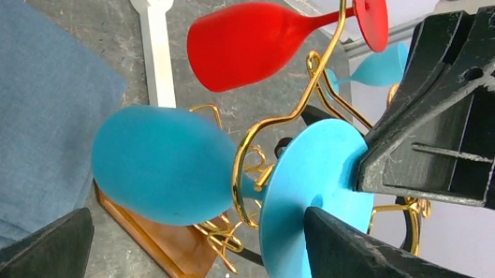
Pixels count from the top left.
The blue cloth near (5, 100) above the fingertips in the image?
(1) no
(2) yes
2
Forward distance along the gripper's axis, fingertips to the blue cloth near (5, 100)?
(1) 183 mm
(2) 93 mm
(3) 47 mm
1
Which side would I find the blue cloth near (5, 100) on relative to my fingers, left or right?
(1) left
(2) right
1
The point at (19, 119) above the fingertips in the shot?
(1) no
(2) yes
2
